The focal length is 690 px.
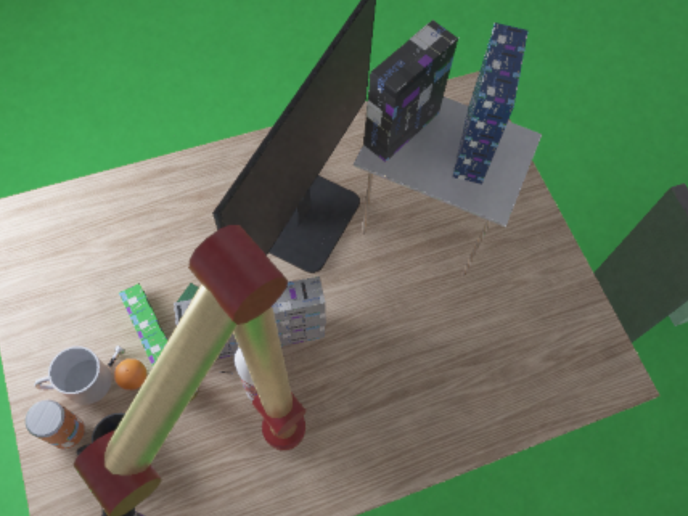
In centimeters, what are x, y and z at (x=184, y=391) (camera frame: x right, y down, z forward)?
(-15.5, 13.0, 67.6)

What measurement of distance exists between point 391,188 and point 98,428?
2.573 ft

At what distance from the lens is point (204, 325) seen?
641mm

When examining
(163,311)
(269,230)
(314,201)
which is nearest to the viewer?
(269,230)

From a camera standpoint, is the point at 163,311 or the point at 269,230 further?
the point at 163,311

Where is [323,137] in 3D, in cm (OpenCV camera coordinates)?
(-3.9, -23.2, 134.3)

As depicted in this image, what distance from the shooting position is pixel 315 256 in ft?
4.86

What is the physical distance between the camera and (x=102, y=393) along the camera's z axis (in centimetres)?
133.5

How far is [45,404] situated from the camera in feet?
4.00

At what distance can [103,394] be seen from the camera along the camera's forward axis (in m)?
1.34

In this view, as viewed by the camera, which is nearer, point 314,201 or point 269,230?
point 269,230

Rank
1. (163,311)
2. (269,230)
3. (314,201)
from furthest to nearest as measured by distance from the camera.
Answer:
(314,201), (163,311), (269,230)

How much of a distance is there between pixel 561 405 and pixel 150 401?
0.94 metres

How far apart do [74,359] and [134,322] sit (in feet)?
0.42

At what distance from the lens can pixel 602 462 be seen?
2.23 meters

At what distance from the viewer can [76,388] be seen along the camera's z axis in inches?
53.26

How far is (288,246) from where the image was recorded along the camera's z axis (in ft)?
4.89

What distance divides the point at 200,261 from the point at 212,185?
3.153 ft

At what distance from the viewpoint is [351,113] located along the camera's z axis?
1.45 metres

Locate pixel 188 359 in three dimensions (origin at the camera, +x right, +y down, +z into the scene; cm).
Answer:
(-14.6, 9.5, 65.7)

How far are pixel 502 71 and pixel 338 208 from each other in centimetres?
55.9

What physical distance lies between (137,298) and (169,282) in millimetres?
81
